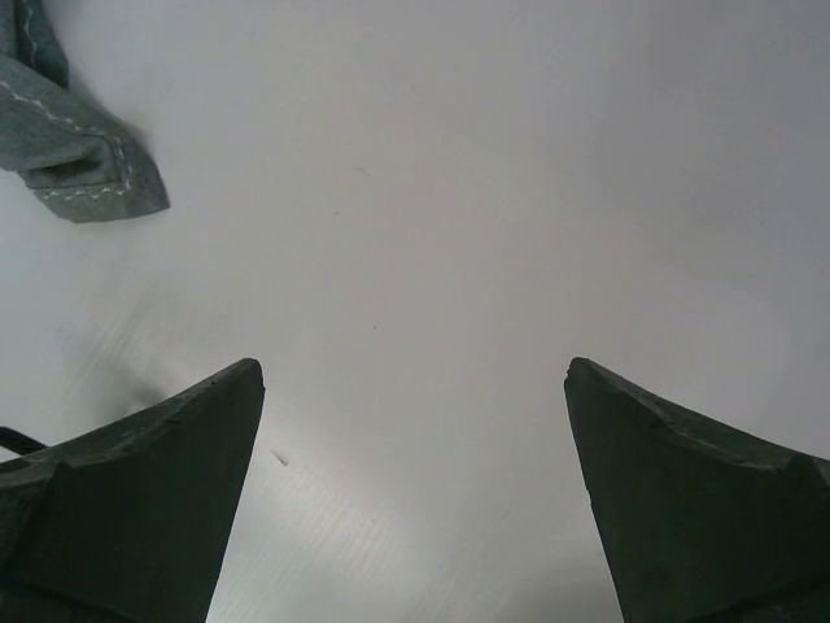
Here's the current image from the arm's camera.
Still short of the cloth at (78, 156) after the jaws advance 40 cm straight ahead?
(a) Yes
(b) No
b
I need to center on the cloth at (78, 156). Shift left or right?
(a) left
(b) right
a
